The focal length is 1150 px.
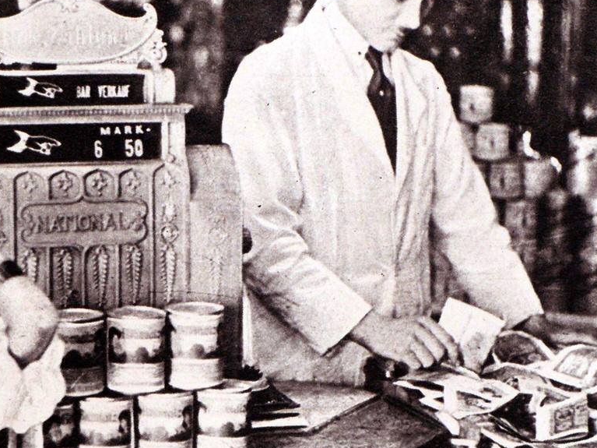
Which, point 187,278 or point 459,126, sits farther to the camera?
point 459,126

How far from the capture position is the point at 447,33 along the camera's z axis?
3.03 meters

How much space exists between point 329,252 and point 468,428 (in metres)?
0.64

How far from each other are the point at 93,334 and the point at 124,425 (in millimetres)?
193

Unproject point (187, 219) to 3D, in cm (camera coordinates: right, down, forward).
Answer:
(-24, -1, 250)

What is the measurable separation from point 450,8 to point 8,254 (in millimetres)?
1342

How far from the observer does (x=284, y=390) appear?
2834mm

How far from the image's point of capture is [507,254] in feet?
10.3

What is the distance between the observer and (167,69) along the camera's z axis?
252 cm

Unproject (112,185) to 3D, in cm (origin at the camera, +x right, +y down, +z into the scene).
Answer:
(-40, -8, 245)

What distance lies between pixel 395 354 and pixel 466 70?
0.78 meters

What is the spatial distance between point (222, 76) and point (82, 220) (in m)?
0.63

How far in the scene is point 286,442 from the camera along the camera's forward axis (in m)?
2.47

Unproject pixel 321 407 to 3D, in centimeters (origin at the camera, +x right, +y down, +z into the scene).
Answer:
(5, 43, 269)

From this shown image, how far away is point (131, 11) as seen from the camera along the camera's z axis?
8.97 ft

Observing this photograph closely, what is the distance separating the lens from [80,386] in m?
2.30

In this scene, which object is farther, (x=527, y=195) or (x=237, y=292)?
(x=527, y=195)

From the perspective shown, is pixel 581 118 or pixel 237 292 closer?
pixel 237 292

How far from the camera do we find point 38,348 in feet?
7.67

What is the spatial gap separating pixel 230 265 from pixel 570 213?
114 cm

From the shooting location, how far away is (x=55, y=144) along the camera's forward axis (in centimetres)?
241
